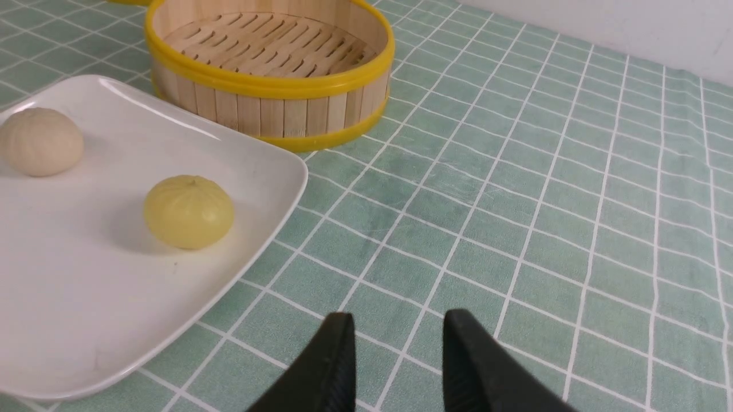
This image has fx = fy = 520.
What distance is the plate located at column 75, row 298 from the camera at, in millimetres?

309

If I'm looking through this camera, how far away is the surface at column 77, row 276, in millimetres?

320

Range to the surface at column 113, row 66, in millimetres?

512

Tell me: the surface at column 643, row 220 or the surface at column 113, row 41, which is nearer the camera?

surface at column 643, row 220

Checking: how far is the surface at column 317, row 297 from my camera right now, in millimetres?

338

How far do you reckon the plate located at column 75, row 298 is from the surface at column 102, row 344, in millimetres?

39

